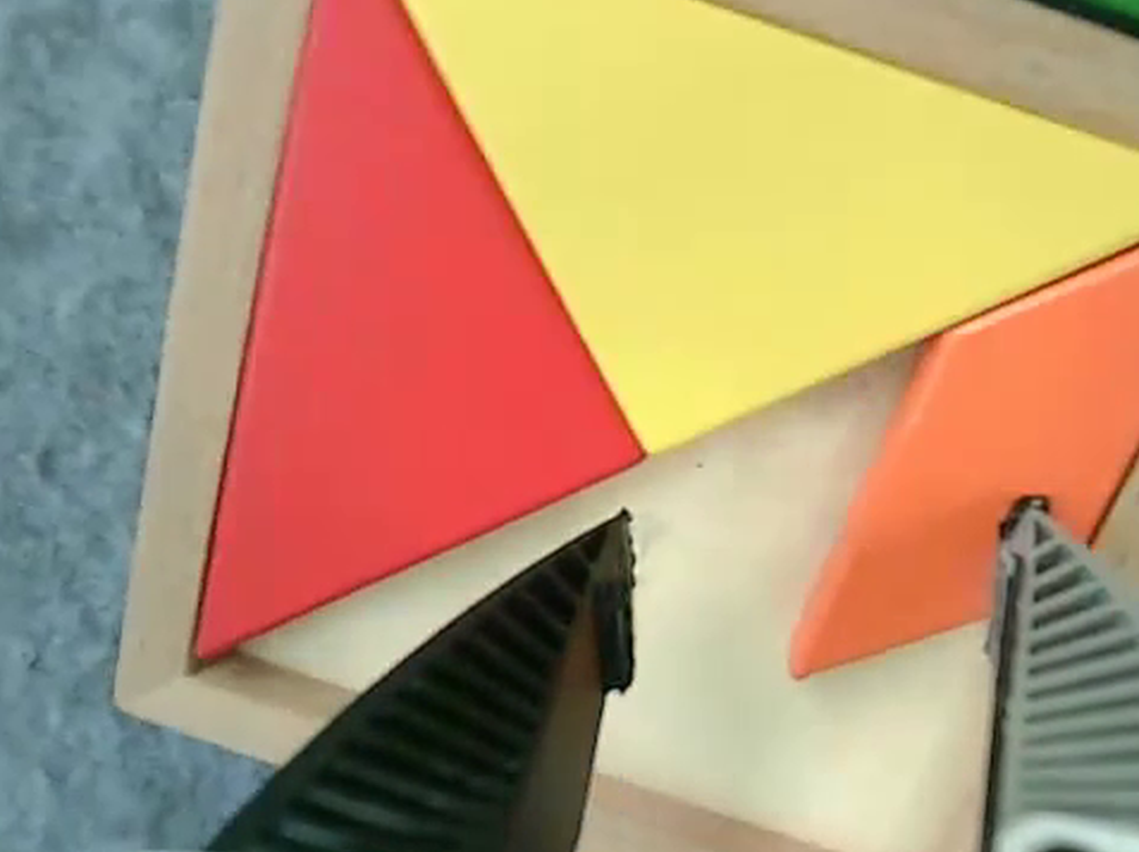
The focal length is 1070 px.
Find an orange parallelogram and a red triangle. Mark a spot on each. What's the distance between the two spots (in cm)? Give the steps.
Orange parallelogram: at (1030, 418), depth: about 12.1 cm
Red triangle: at (411, 347), depth: about 12.5 cm
Difference in the image plane: about 7.1 cm
Depth difference = 12.5 - 12.1 = 0.4 cm
Distance = sqrt(difference in the image plane^2 + depth difference^2) = sqrt(7.1^2 + 0.4^2) = 7.1 cm
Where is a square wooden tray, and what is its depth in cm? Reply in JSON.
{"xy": [887, 13], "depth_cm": 10.9}
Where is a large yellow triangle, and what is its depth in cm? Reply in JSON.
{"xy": [743, 204], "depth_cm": 11.5}
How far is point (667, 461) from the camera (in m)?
0.136
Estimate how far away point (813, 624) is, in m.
0.135
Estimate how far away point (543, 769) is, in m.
0.094
